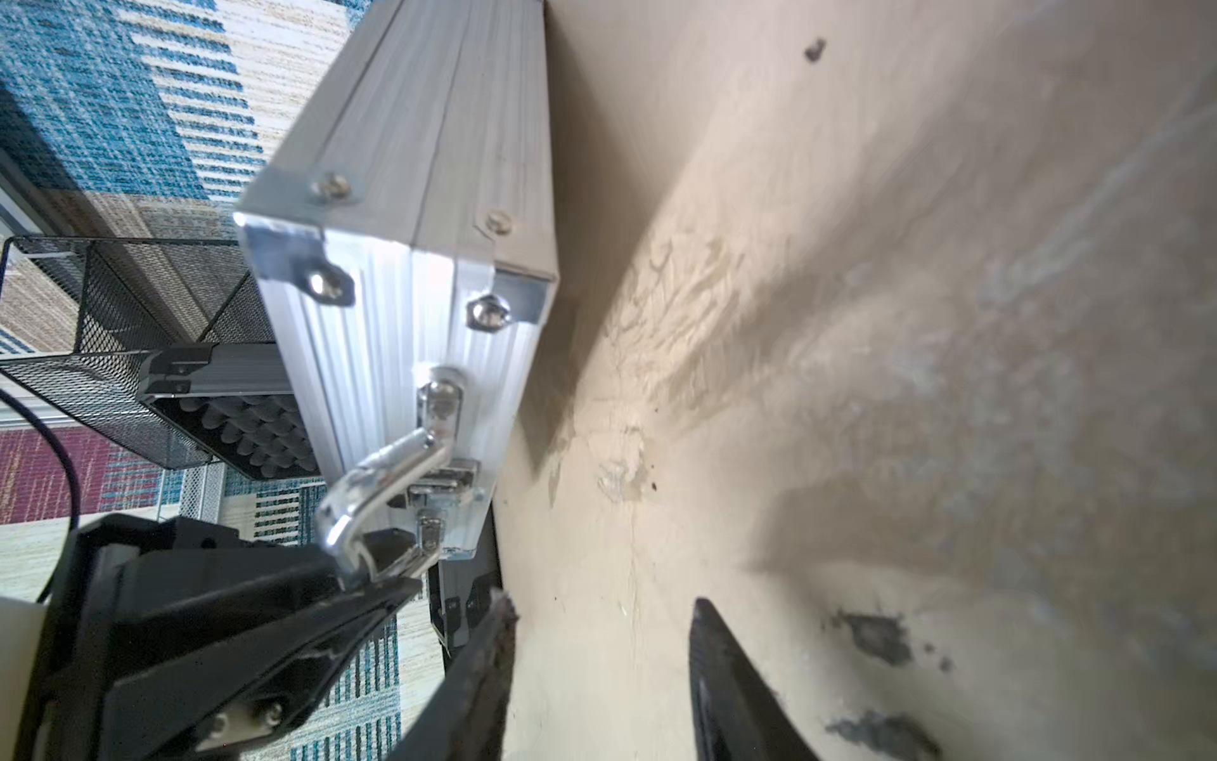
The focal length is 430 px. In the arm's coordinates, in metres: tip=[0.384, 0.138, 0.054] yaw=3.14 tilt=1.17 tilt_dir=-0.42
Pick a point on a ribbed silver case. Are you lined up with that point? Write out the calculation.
Ribbed silver case: pixel (395, 215)
Spot straight below the gripper: (744, 580)
Gap right in the picture ≈ -0.026 m
Gap up in the picture ≈ 0.084 m
Picture right, in the arm's axes = (cos(yaw), sin(yaw)) = (cos(3.14), sin(3.14)) = (-1.000, 0.002)
Picture up, in the arm's axes = (-sin(yaw), cos(yaw)) = (-0.002, -1.000)
Move = gap right × picture right + gap up × picture up = -0.026 × (-1.000, 0.002) + 0.084 × (-0.002, -1.000) = (0.026, -0.084) m
Goal = tip + move = (0.384, 0.138) + (0.026, -0.084) = (0.410, 0.054) m
Length of the move = √(0.026² + (-0.084)²) = 0.088 m
Lined up (within 0.02 m)? 0.088 ≥ 0.02, so no
